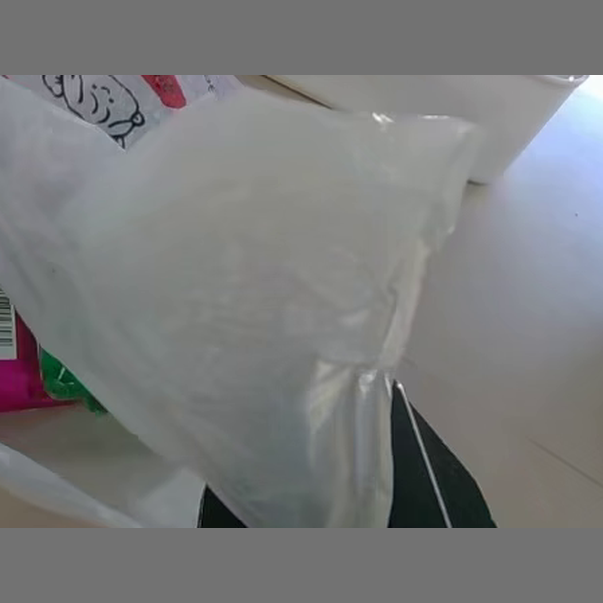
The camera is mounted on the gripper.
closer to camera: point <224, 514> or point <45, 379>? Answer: point <224, 514>
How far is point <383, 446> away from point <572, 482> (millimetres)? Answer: approximately 228 millimetres
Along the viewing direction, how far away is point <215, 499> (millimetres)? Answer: approximately 62 millimetres
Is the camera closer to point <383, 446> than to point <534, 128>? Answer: yes
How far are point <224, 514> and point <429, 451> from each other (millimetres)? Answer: approximately 27 millimetres
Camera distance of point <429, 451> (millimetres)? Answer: approximately 69 millimetres
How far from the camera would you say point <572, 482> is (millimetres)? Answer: approximately 251 millimetres
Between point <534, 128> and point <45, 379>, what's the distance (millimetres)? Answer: approximately 301 millimetres
